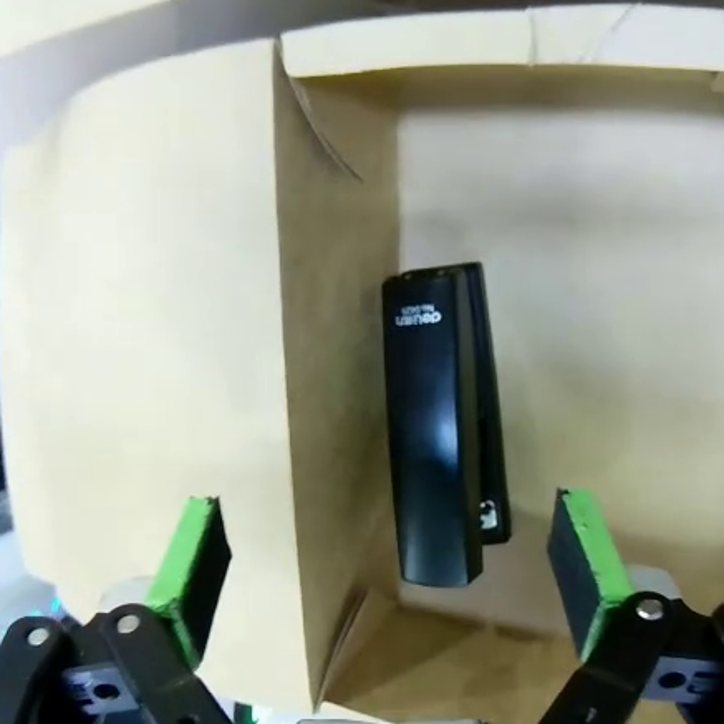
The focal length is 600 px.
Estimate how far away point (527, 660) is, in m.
0.234
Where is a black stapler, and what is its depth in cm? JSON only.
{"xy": [443, 396], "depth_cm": 20.6}
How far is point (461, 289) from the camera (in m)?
0.211
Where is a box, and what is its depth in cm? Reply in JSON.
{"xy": [656, 173], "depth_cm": 19.2}
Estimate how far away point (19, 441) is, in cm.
27.2
